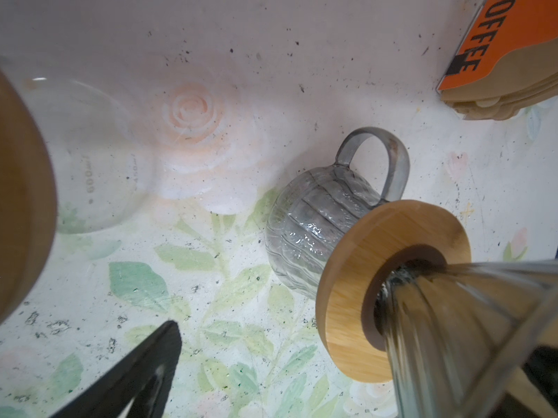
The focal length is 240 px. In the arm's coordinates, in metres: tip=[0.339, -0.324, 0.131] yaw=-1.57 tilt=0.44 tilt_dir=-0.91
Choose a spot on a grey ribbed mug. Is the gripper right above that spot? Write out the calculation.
Grey ribbed mug: pixel (321, 203)
Where the gripper would land: (245, 237)
Error right in the picture ≈ 0.046 m
Error up in the picture ≈ 0.034 m
Picture right, in the arm's axes = (cos(yaw), sin(yaw)) = (cos(-1.57), sin(-1.57)) = (0.001, -1.000)
Picture up, in the arm's axes = (-sin(yaw), cos(yaw)) = (1.000, 0.001)
Move = error right · picture right + error up · picture up = 0.046 · (0.001, -1.000) + 0.034 · (1.000, 0.001) = (0.034, -0.046) m
Target = tip + move = (0.339, -0.324) + (0.034, -0.046) = (0.373, -0.370) m
Length of the move = √(0.034² + (-0.046)²) = 0.057 m
Lined up (within 0.02 m)? 0.057 ≥ 0.02, so no
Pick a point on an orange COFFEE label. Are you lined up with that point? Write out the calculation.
Orange COFFEE label: pixel (512, 25)
Where the gripper would land: (245, 237)
Error right in the picture ≈ 0.228 m
Error up in the picture ≈ 0.167 m
Picture right, in the arm's axes = (cos(yaw), sin(yaw)) = (cos(-1.57), sin(-1.57)) = (0.001, -1.000)
Picture up, in the arm's axes = (-sin(yaw), cos(yaw)) = (1.000, 0.001)
Move = error right · picture right + error up · picture up = 0.228 · (0.001, -1.000) + 0.167 · (1.000, 0.001) = (0.167, -0.228) m
Target = tip + move = (0.339, -0.324) + (0.167, -0.228) = (0.506, -0.552) m
Length of the move = √(0.167² + (-0.228)²) = 0.283 m
Lined up (within 0.02 m)? 0.283 ≥ 0.02, so no
